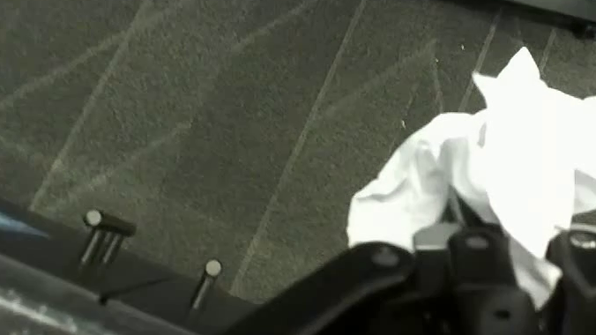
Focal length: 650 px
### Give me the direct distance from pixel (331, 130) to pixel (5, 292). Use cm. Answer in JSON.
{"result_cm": 90.3}

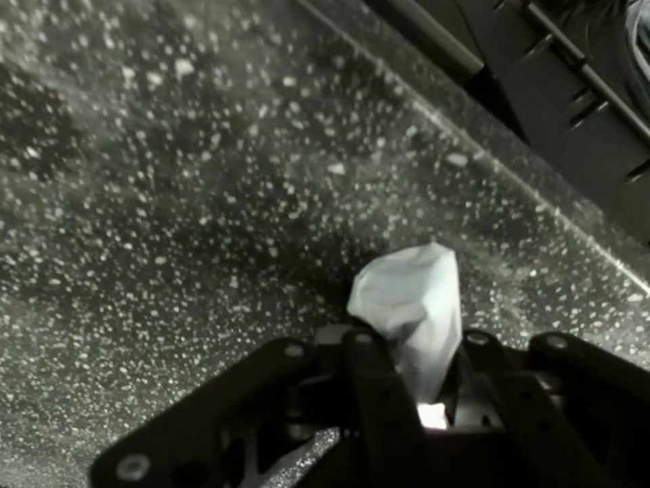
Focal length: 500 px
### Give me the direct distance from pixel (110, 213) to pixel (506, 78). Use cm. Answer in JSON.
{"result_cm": 25.3}

